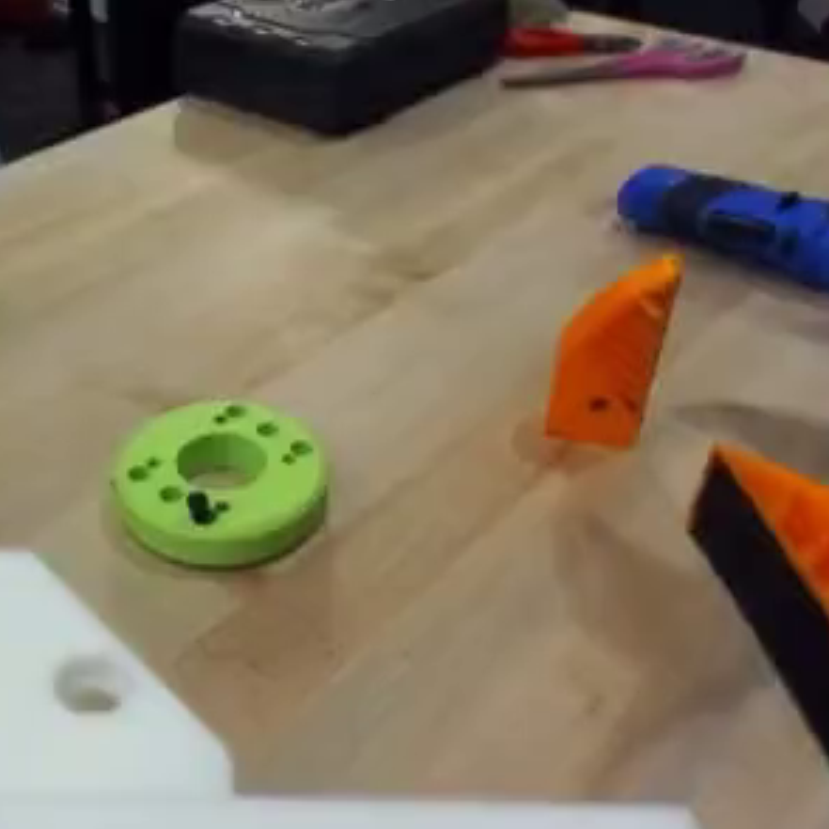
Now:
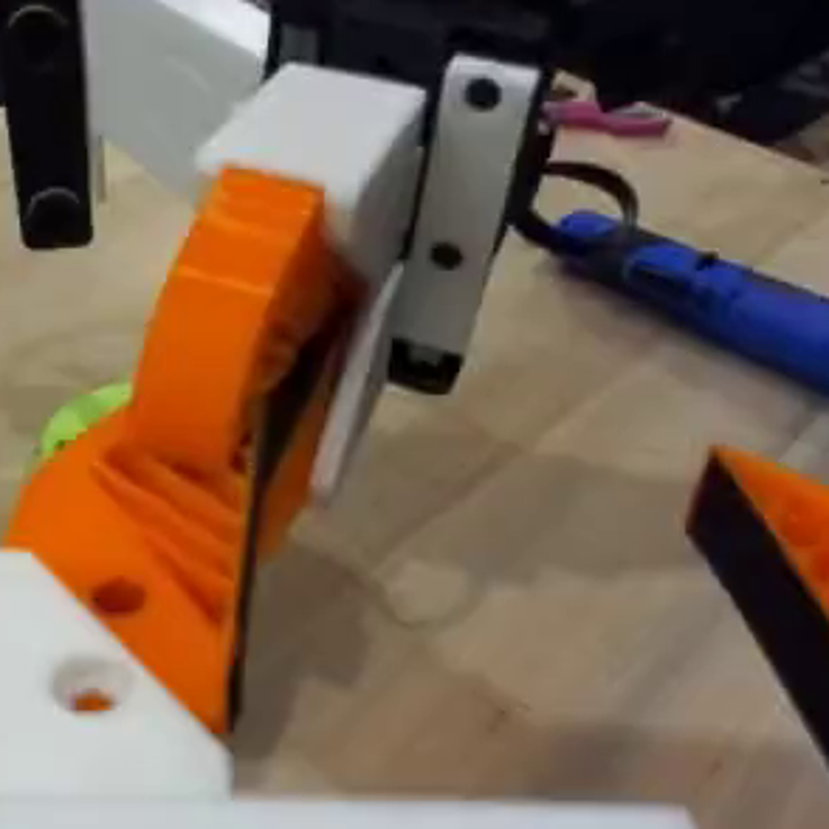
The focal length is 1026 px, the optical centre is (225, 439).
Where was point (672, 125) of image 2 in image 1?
[747, 59]
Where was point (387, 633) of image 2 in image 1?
[470, 629]
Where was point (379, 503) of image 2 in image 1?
[457, 494]
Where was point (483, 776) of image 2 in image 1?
[582, 764]
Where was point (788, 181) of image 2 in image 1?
out of view
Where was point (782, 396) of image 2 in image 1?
out of view
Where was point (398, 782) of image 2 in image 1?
[494, 777]
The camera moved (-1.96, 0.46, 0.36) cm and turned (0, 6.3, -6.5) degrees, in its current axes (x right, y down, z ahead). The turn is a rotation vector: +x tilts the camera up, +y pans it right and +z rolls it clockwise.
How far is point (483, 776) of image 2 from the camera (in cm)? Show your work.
Match in image 1: (582, 764)
Lens distortion: small
Without the rotation = (582, 764) rotated by (0, -6.3, 6.5) degrees = (423, 785)
Parallax in x = 423 - 483 = -60 px
Pixels from centre = 423 - 225 = 198 px
Depth = (focal length × move right - pixels from centre × move ahead) / parallax = (1026 × (-1.96) - 198 × 0.36) / (-60) = (-2010.96 - 71.28) / (-60) = -2082.24 / (-60) = 34.7 cm
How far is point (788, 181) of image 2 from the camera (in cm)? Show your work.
Match in image 1: out of view, so can't triangulate
Depth by eye ≈ 82.4 cm
